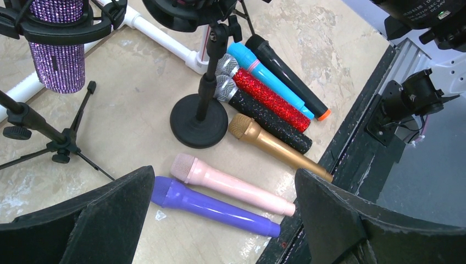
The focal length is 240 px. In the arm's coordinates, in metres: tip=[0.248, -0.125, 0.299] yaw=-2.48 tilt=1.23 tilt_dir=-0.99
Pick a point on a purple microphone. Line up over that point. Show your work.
Purple microphone: pixel (173, 196)
Where the gripper would land: (193, 205)
Gap right in the picture: about -0.032 m
Gap up in the picture: about 0.011 m
Picture right, in the arm's axes = (cos(yaw), sin(yaw)) = (cos(-2.48), sin(-2.48)) = (-0.789, -0.614)
Picture up, in the arm's axes = (-sin(yaw), cos(yaw)) = (0.614, -0.789)
Move = gap right * picture right + gap up * picture up = -0.032 * (-0.789, -0.614) + 0.011 * (0.614, -0.789) = (0.032, 0.011) m
Goal = tip + move = (0.248, -0.125) + (0.032, 0.011) = (0.280, -0.114) m
Distance to move = sqrt(0.032^2 + 0.011^2) = 0.034 m
Lined up before moving (within 0.02 m)? 0.034 >= 0.02, so no
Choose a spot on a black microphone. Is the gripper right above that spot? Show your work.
Black microphone: pixel (258, 45)
Where the gripper would land: (193, 205)
Gap right in the picture: about 0.112 m
Gap up in the picture: about 0.334 m
Picture right, in the arm's axes = (cos(yaw), sin(yaw)) = (cos(-2.48), sin(-2.48)) = (-0.789, -0.614)
Picture up, in the arm's axes = (-sin(yaw), cos(yaw)) = (0.614, -0.789)
Move = gap right * picture right + gap up * picture up = 0.112 * (-0.789, -0.614) + 0.334 * (0.614, -0.789) = (0.117, -0.332) m
Goal = tip + move = (0.248, -0.125) + (0.117, -0.332) = (0.365, -0.457) m
Distance to move = sqrt(0.117^2 + (-0.332)^2) = 0.352 m
Lined up (within 0.02 m)? 0.352 >= 0.02, so no
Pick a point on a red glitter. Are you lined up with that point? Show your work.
Red glitter: pixel (249, 84)
Where the gripper would land: (193, 205)
Gap right in the picture: about 0.095 m
Gap up in the picture: about 0.236 m
Picture right, in the arm's axes = (cos(yaw), sin(yaw)) = (cos(-2.48), sin(-2.48)) = (-0.789, -0.614)
Picture up, in the arm's axes = (-sin(yaw), cos(yaw)) = (0.614, -0.789)
Move = gap right * picture right + gap up * picture up = 0.095 * (-0.789, -0.614) + 0.236 * (0.614, -0.789) = (0.070, -0.245) m
Goal = tip + move = (0.248, -0.125) + (0.070, -0.245) = (0.318, -0.370) m
Distance to move = sqrt(0.070^2 + (-0.245)^2) = 0.255 m
Lined up (within 0.02 m)? 0.255 >= 0.02, so no
